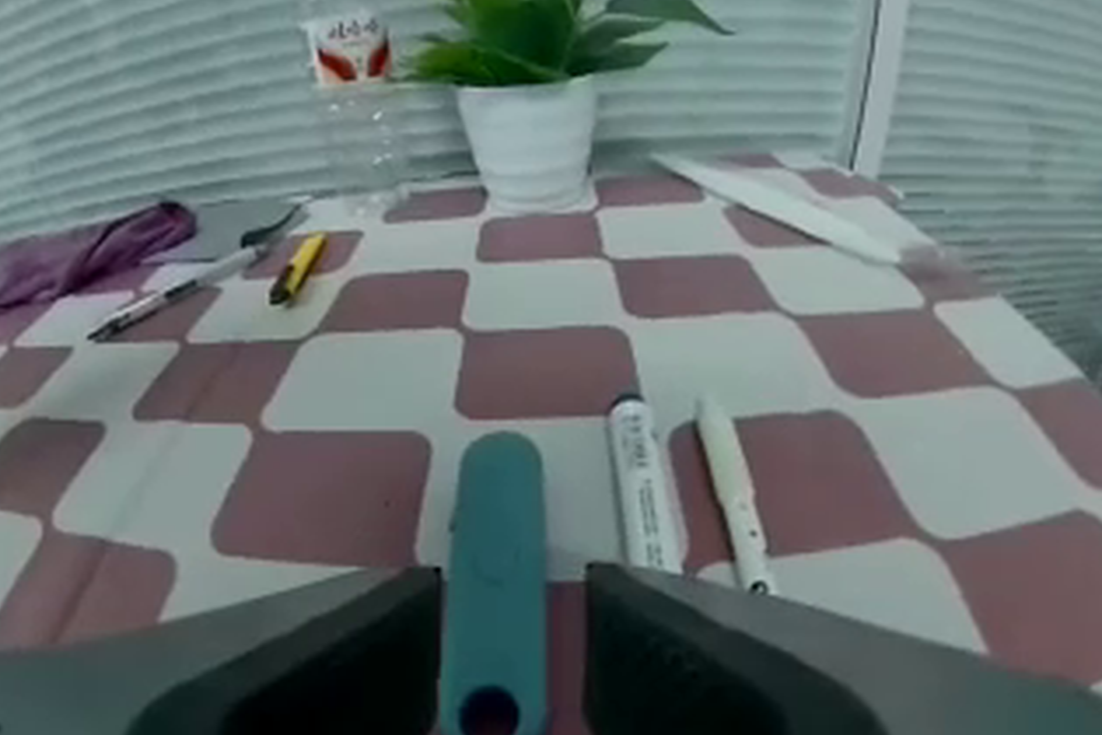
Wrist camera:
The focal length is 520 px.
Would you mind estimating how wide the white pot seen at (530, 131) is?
Approximately 84 mm
